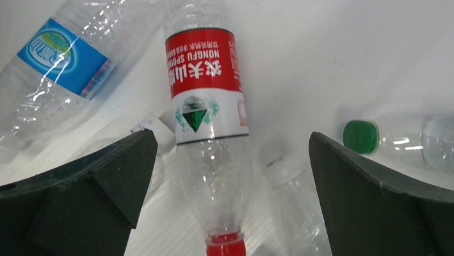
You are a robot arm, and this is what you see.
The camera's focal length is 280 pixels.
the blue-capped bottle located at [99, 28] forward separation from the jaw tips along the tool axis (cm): 11
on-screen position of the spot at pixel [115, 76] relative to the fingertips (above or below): above
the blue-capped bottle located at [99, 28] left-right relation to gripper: left
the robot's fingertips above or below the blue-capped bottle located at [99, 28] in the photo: below
